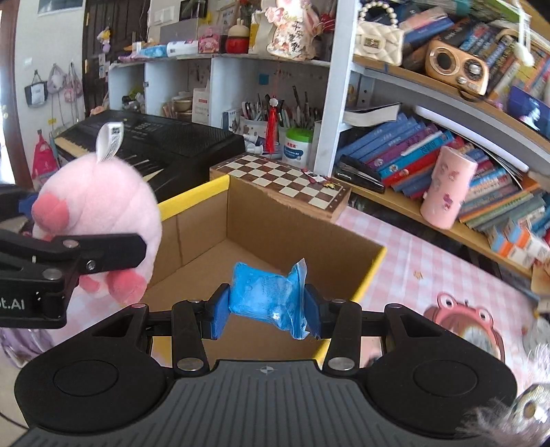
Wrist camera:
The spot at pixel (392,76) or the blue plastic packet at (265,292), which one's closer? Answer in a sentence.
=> Of the two, the blue plastic packet at (265,292) and the spot at pixel (392,76), the one nearest the camera is the blue plastic packet at (265,292).
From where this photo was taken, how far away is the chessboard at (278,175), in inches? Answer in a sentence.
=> The chessboard at (278,175) appears at a camera distance of 21.4in.
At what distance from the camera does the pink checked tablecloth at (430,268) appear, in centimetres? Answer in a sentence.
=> The pink checked tablecloth at (430,268) has a depth from the camera of 41.4cm.
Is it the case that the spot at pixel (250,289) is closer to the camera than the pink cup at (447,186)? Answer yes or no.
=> yes
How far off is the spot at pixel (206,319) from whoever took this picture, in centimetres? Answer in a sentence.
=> In this image, the depth of the spot at pixel (206,319) is roughly 9.0cm.
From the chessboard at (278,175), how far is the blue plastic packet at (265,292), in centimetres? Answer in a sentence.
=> Measured in 3D, the distance from the chessboard at (278,175) to the blue plastic packet at (265,292) is 43.9cm.
